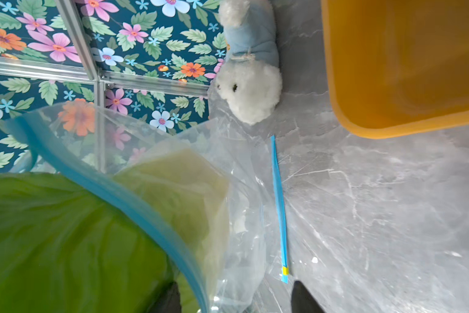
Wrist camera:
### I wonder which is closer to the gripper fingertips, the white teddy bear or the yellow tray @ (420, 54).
The yellow tray

